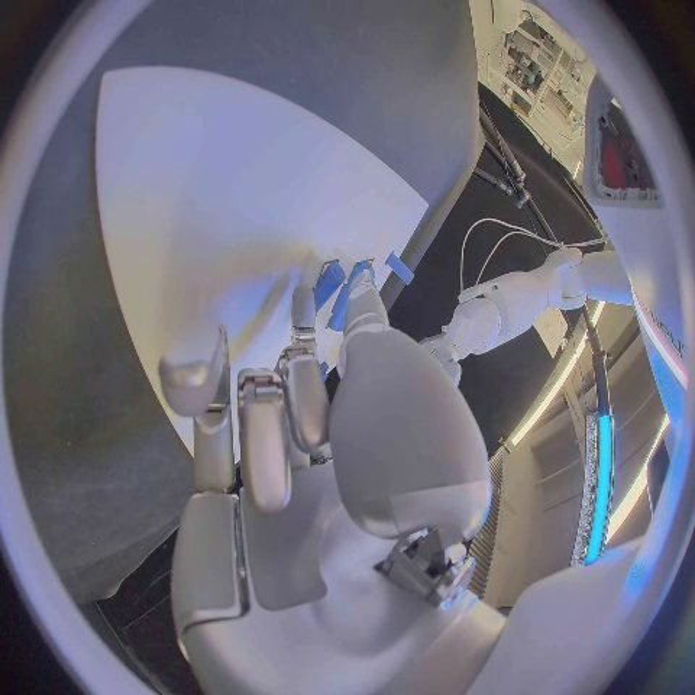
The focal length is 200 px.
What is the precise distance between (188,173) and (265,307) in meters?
0.086

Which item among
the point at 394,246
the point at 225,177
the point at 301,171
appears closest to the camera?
the point at 225,177

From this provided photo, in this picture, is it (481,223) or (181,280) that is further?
(481,223)

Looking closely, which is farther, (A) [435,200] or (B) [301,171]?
(A) [435,200]

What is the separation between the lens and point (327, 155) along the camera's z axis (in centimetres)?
8.3

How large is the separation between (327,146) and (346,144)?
15 mm

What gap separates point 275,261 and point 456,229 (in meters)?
0.714

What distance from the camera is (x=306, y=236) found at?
0.371 feet

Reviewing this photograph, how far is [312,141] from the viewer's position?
0.230 feet

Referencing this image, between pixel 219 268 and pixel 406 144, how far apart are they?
0.528 feet

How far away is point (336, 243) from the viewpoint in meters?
0.145

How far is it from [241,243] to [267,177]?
0.027 meters

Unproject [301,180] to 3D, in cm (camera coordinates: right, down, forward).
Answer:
(-1.9, -6.6, 8.2)

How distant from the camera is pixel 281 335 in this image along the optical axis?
16.7 cm

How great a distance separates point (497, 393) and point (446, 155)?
107.1cm

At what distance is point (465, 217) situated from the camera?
1.788 feet

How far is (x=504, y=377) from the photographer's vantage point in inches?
33.11

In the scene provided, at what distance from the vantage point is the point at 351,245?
16.4cm

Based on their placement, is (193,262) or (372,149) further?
(372,149)

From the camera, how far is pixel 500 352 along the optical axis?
830 mm

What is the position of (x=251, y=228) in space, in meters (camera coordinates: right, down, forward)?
(-0.041, -0.044, 0.078)

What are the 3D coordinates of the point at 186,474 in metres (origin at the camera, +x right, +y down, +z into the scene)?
(-0.177, 0.117, 0.165)

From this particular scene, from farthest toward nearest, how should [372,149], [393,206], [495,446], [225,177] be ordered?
[495,446] → [393,206] → [372,149] → [225,177]
